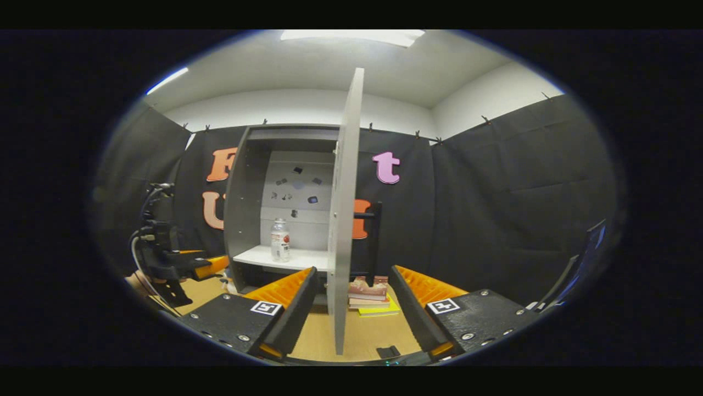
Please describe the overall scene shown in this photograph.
The photograph is a wide-angle view of a robot workspace in which a grey cabinet stands open on a pale wooden surface. Dark curtains hung with colourful letters surround the area, and black and orange gripper fingers reach in from the lower part of the view. Another piece of robotic equipment with cables is visible on the left.
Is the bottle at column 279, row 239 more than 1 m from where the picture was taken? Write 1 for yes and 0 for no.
0
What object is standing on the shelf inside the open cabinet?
A clear bottle
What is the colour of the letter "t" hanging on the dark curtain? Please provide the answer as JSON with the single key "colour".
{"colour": "pink"}
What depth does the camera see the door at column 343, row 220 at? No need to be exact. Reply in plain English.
The depth at the door at column 343, row 220 is 0.18 m.
